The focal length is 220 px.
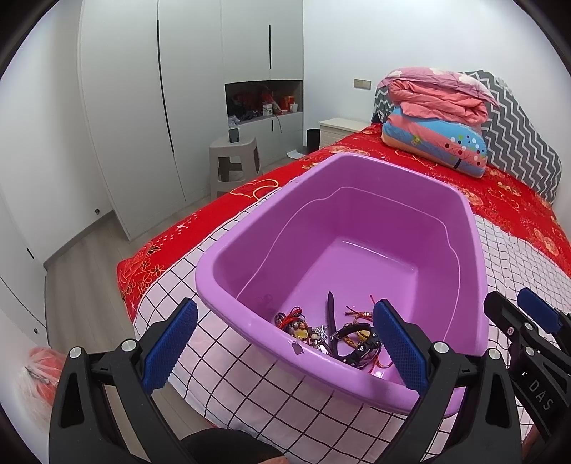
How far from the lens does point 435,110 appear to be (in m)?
0.79

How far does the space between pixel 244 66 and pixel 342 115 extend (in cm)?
110.3

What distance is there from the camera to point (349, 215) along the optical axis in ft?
1.42

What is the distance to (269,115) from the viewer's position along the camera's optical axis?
6.392 feet

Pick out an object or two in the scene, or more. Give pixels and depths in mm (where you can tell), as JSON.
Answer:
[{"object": "grey stool", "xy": [234, 161]}, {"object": "purple plastic tub", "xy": [250, 250], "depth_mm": 225}]

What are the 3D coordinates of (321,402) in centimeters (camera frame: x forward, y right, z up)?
(23.1, 4.8, -21.9)

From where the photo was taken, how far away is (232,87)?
1736 mm

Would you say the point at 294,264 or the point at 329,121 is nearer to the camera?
the point at 294,264

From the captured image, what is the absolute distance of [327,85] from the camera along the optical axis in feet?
5.97

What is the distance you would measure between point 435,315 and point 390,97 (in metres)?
1.20

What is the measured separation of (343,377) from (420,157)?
49.00 inches

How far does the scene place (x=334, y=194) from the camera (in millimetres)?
388

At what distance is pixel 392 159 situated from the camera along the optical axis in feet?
3.02

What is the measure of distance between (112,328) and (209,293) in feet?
3.81

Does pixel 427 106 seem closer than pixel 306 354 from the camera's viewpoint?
No

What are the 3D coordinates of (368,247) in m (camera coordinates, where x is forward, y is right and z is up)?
(0.442, 0.175, -0.018)

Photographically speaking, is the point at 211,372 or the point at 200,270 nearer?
the point at 200,270

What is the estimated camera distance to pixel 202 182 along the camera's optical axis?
1.60 meters
